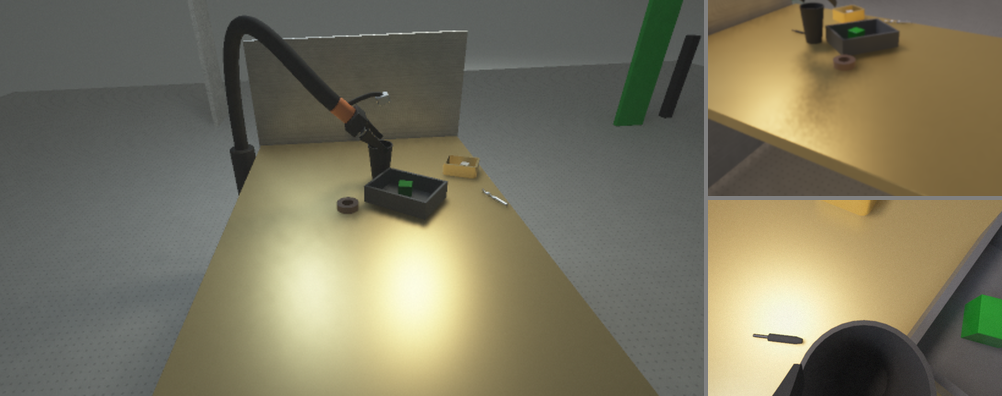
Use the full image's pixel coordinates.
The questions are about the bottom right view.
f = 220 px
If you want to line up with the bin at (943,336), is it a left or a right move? Right
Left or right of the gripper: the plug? Left
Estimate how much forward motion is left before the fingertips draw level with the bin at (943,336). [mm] 106mm
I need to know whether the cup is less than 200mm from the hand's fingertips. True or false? True
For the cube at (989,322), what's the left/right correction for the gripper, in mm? Right: 91mm
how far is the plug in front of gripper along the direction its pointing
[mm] 100mm
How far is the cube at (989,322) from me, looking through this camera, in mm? 197mm
